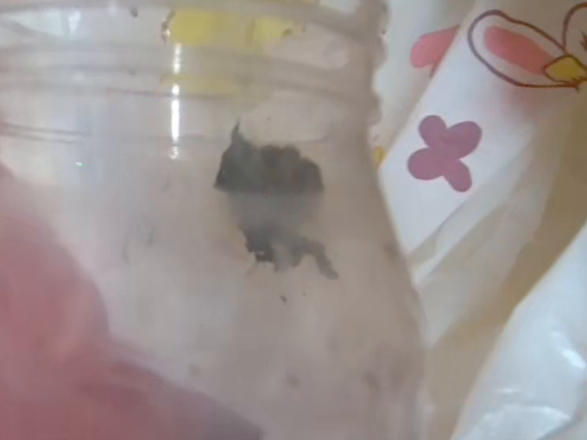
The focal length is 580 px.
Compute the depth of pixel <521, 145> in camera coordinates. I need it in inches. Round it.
8 inches
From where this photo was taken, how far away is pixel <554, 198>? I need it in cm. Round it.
19 centimeters
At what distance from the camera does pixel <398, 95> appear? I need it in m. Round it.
0.21 meters
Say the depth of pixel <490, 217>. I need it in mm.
186 millimeters
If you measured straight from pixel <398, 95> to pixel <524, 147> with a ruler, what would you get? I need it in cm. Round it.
4 centimeters
